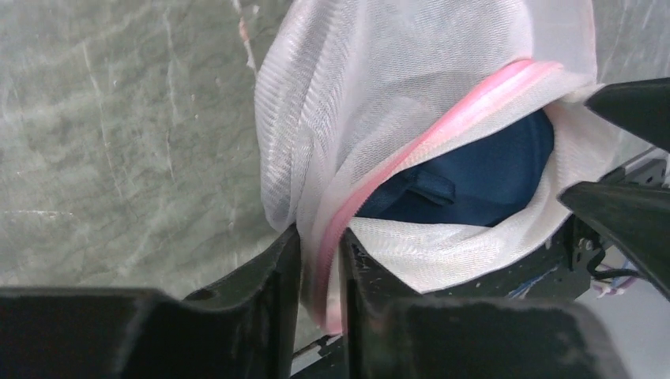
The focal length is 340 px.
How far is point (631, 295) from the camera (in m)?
0.466
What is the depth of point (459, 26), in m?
0.169
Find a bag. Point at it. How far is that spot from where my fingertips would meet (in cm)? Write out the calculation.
Where the fingertips would meet: pixel (320, 231), depth ≈ 14.9 cm
Bag: pixel (397, 78), depth ≈ 16.4 cm
Ahead = object depth − fingertip depth = 16.4 − 14.9 = 1.5 cm
Right of the fingertips ≈ 3.6 cm
Down from the fingertips ≈ -7.2 cm
Total distance = √(ahead² + right² + down²) = √(1.5² + 3.6² + (-7.2)²) = 8.2 cm
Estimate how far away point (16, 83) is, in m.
0.128
